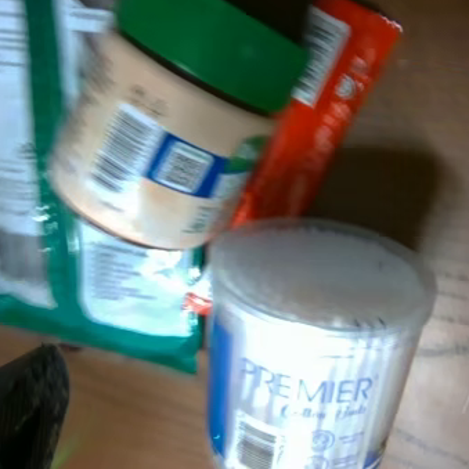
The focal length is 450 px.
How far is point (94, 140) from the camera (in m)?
0.139
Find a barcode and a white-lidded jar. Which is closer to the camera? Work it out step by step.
Barcode: pixel (325, 38), depth: about 16.7 cm
White-lidded jar: pixel (325, 289), depth: about 14.6 cm
Compare the depths: 14.6 < 16.7
Closer: white-lidded jar
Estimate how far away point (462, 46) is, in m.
0.163
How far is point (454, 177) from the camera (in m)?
0.178
